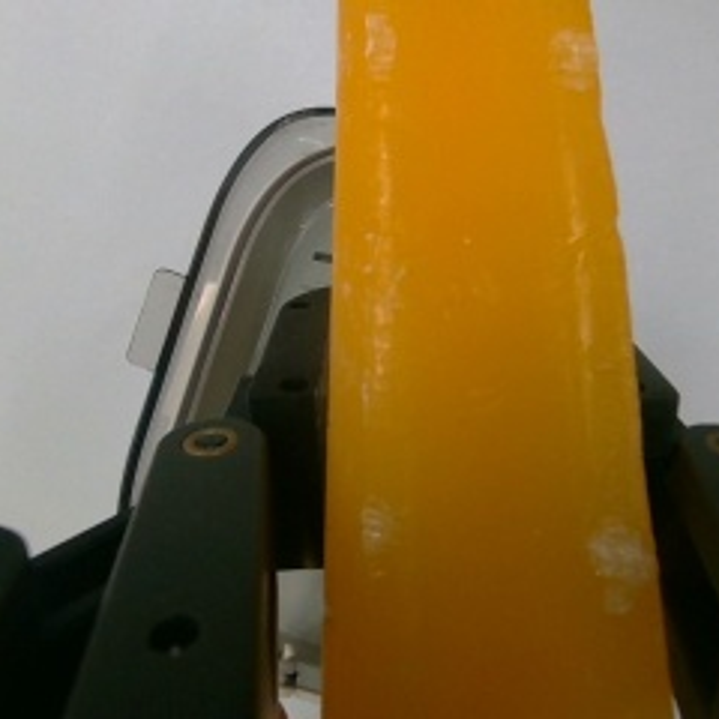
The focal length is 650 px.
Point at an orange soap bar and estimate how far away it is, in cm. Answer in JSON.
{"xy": [495, 603], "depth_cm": 6.7}
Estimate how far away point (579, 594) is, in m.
0.07
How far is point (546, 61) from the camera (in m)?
0.08
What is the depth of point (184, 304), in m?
0.13
